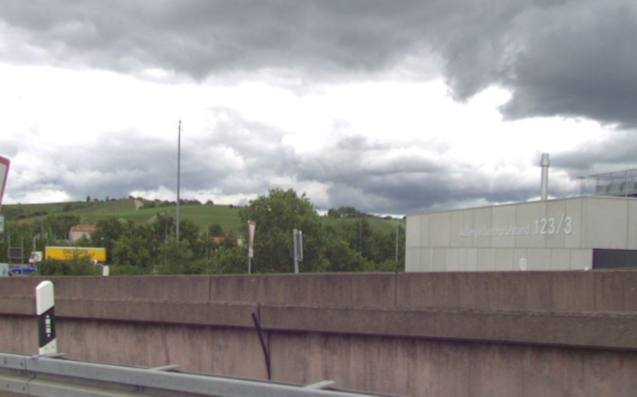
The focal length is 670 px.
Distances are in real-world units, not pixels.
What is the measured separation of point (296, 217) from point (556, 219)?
30639 millimetres

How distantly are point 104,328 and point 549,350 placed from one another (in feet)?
13.7

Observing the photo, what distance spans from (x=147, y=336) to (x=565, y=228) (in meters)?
52.9

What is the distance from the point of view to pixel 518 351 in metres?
4.31

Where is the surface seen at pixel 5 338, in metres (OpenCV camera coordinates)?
(-3.53, 1.54, 7.28)

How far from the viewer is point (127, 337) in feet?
20.4

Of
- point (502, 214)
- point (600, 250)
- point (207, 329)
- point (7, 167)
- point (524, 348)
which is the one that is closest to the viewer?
point (524, 348)

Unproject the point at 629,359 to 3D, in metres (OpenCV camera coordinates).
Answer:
(1.82, 0.93, 4.01)

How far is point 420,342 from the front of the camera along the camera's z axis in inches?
183

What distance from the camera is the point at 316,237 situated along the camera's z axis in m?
78.4

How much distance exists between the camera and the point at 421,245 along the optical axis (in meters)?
80.4

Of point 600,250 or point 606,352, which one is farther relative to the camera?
point 600,250

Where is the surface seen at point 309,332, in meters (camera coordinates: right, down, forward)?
(-0.07, 1.02, 5.17)

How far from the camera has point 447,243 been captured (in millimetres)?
74094

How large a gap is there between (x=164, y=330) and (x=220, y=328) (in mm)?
673

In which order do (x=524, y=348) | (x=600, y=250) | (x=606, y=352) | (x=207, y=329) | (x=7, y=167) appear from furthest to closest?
1. (x=600, y=250)
2. (x=7, y=167)
3. (x=207, y=329)
4. (x=524, y=348)
5. (x=606, y=352)

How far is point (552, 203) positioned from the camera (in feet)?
186

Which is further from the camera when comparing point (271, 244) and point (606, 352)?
point (271, 244)

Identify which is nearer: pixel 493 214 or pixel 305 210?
pixel 493 214

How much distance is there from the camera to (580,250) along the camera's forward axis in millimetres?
52778

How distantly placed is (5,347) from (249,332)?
3454 mm

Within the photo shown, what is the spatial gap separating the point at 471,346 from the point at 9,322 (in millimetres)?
5323

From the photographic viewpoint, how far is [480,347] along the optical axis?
4419mm
